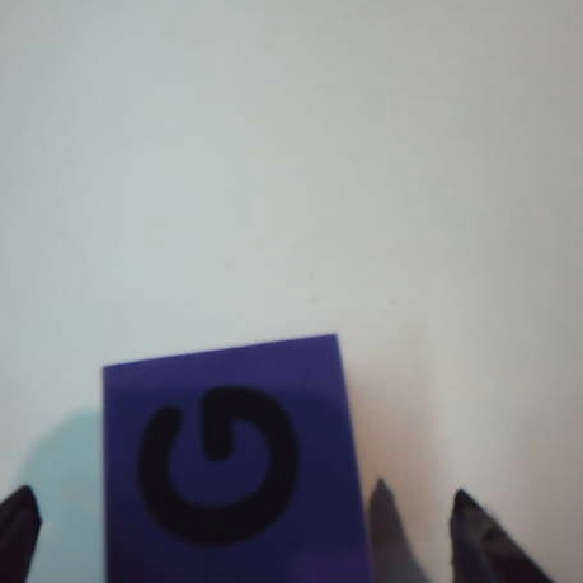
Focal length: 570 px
Operator: Which direction and how far sideways to align the fingertips with the purple end block at (233, 480)? Answer in a sentence.
Robot: In the left-right direction, the purple end block at (233, 480) is displaced from the claw by 3mm to the left.
Operator: If the hand keeps moving straight where it points, how far until the fingertips are level with the purple end block at (233, 480)? Answer in a sentence.
Robot: Moving straight along its axis, the tool tip reaches the level of the purple end block at (233, 480) after 15mm.
